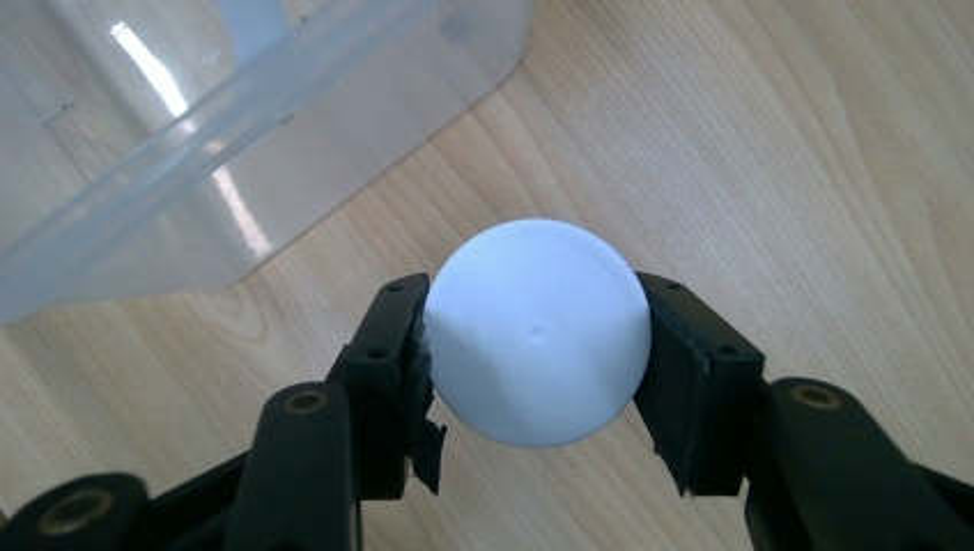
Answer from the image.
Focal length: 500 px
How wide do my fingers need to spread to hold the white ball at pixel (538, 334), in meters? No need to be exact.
0.04 meters
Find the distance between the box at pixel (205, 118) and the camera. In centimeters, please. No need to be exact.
9 centimeters
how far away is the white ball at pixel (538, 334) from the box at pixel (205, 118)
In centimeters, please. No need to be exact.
7 centimeters
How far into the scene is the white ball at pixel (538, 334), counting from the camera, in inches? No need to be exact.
3 inches
